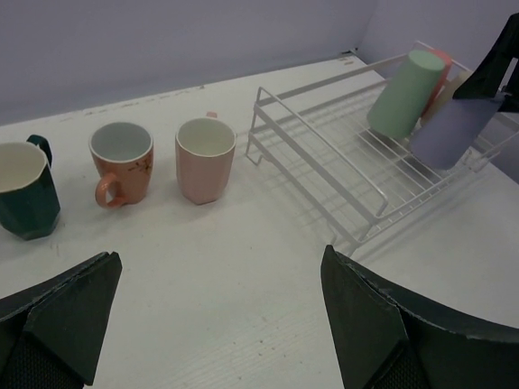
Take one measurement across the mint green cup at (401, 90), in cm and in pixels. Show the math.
True span ≈ 7.2 cm
Edges: (388, 83), (426, 104)
Apparent span = √((426 − 388)² + (104 − 83)²) = 43 px
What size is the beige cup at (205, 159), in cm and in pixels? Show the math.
True span ≈ 12.4 cm
Edges: (205, 117), (205, 203)
Apparent span = 203 − 117 = 86 px
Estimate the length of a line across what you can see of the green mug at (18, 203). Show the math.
True span ≈ 12.2 cm
Edges: (3, 143), (28, 239)
Apparent span = √((28 − 3)² + (239 − 143)²) = 99 px
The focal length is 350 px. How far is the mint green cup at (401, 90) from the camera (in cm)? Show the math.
Depth = focal length × true span ÷ apparent span = 350 × 7.2 ÷ 43 = 58.6 cm
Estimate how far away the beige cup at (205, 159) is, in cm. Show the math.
Depth = focal length × true span ÷ apparent span = 350 × 12.4 ÷ 86 = 50.5 cm
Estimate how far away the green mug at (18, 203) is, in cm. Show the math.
Depth = focal length × true span ÷ apparent span = 350 × 12.2 ÷ 99 = 43.1 cm
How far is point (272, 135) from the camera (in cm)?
66.4
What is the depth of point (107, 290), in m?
0.136
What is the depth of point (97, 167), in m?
0.456
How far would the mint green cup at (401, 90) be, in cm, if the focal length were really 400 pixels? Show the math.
Depth = focal length × true span ÷ apparent span = 400 × 7.2 ÷ 43 = 67.0 cm
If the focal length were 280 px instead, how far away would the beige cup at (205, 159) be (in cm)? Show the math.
Depth = focal length × true span ÷ apparent span = 280 × 12.4 ÷ 86 = 40.4 cm
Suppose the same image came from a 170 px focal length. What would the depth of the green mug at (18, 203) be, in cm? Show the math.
Depth = focal length × true span ÷ apparent span = 170 × 12.2 ÷ 99 = 20.9 cm
